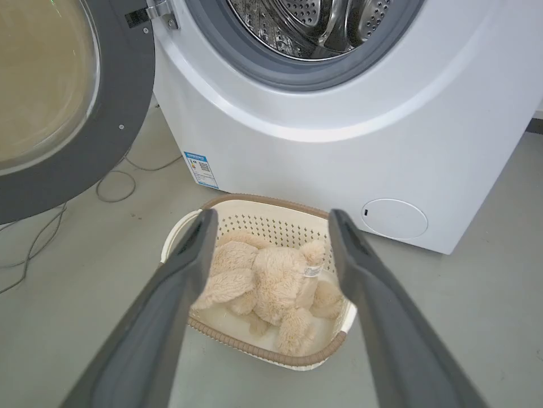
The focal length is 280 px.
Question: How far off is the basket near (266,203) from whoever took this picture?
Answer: About 50.9 cm.

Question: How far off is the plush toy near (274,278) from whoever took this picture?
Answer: About 43.2 cm.

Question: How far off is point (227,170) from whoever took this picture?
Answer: About 63.6 cm.

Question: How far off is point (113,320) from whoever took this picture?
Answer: About 55.0 cm.

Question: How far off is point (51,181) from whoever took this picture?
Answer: About 40.0 cm.

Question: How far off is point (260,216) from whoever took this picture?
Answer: About 53.5 cm.

